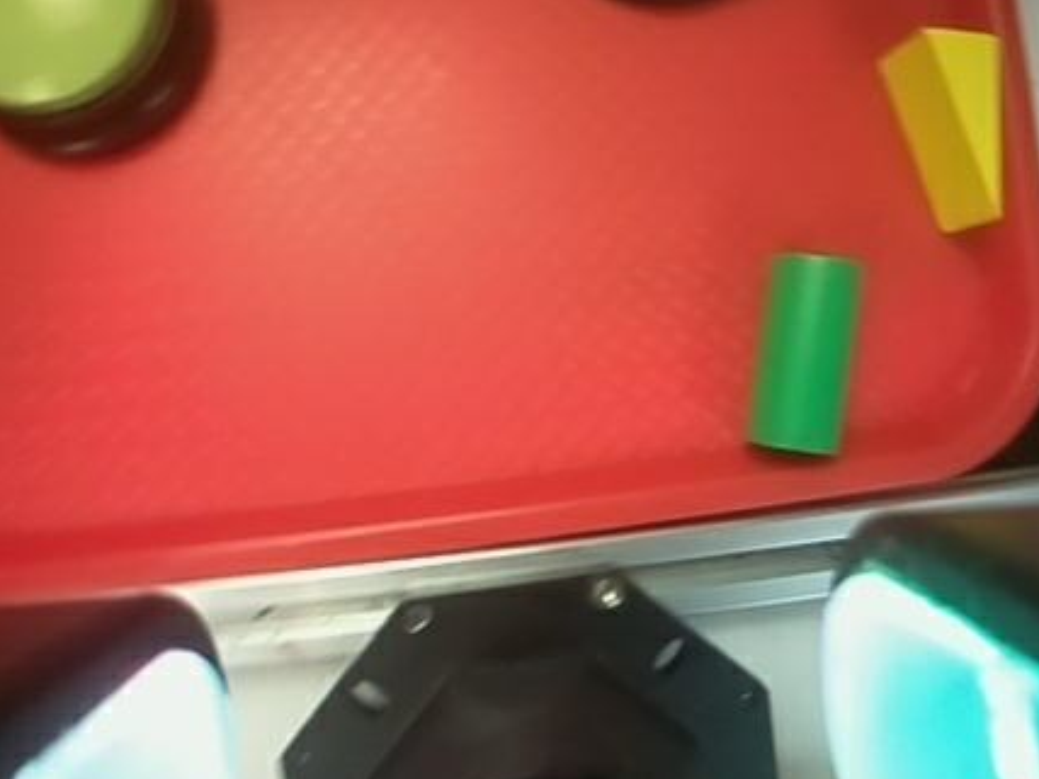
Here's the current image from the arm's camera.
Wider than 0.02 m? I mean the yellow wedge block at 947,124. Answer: Yes.
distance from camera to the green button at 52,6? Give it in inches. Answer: 9.4 in.
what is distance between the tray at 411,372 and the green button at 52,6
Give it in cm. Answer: 16.1 cm.
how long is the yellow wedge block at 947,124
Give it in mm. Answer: 70 mm.
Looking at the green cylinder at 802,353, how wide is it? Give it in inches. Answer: 1.2 in.
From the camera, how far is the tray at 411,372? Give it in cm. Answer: 27.6 cm.
